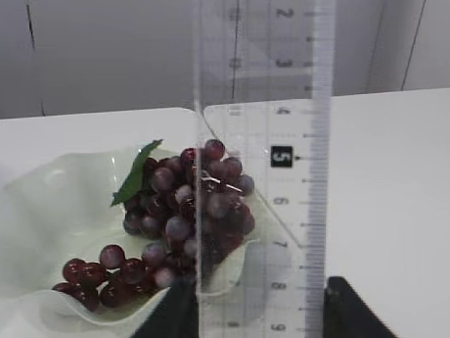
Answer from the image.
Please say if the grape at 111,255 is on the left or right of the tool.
left

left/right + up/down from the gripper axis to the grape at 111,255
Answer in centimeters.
left by 10.5 centimeters, down by 11.9 centimeters

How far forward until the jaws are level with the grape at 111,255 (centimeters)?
roughly 20.9 centimeters

